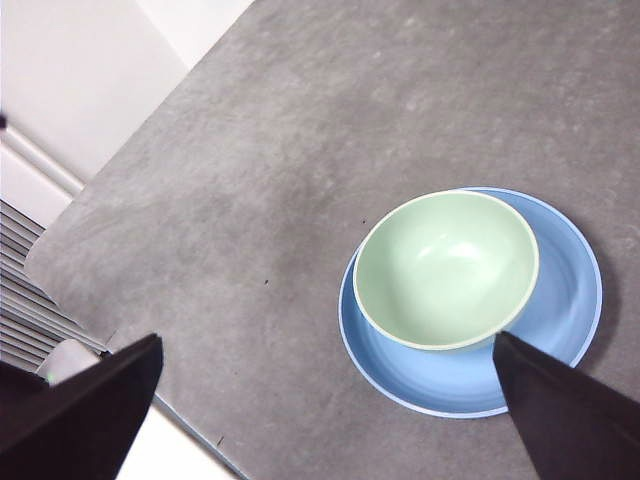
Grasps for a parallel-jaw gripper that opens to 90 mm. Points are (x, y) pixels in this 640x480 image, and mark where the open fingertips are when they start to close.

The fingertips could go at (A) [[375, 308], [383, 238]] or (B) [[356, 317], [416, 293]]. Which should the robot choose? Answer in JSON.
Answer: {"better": "B", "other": "finger_hits_object"}

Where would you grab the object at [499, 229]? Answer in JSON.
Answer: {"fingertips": [[345, 289], [428, 273]]}

